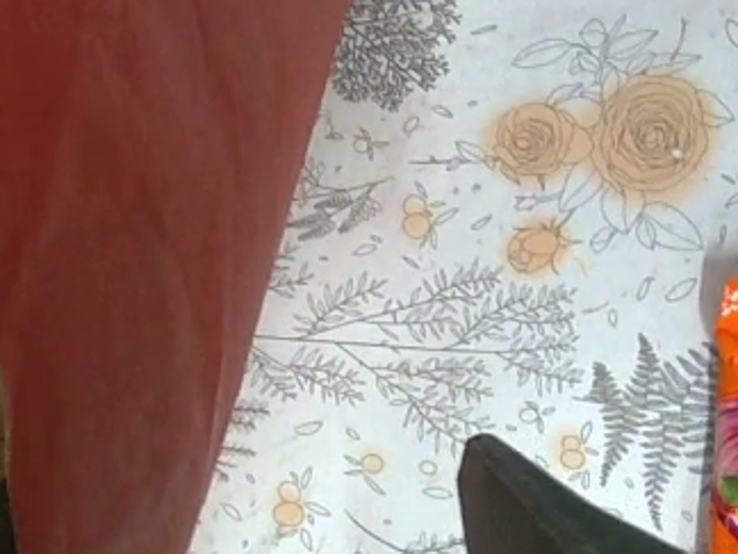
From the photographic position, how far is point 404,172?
33.9 centimetres

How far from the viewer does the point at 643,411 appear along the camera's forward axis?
1.125ft

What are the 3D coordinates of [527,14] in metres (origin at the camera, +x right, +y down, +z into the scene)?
(0.056, -0.093, 0.327)

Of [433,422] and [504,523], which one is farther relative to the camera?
[433,422]

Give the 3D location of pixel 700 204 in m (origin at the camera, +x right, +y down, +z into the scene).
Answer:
(0.119, -0.026, 0.330)

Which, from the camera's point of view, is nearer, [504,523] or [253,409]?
[504,523]

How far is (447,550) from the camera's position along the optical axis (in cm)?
35.9

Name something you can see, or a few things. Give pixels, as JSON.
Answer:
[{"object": "red wall", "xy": [119, 165]}]

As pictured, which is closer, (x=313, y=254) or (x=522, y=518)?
(x=522, y=518)

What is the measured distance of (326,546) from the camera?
0.364 metres

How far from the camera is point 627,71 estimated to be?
1.072 feet

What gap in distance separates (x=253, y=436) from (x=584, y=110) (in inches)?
7.07

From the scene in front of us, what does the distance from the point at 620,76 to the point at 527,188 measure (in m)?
0.050

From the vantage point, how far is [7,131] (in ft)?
0.254

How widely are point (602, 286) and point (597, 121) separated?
0.060 metres

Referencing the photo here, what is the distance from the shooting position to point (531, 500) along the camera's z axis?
112 mm

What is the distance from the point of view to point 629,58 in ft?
1.070

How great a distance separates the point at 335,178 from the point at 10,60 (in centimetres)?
26.5
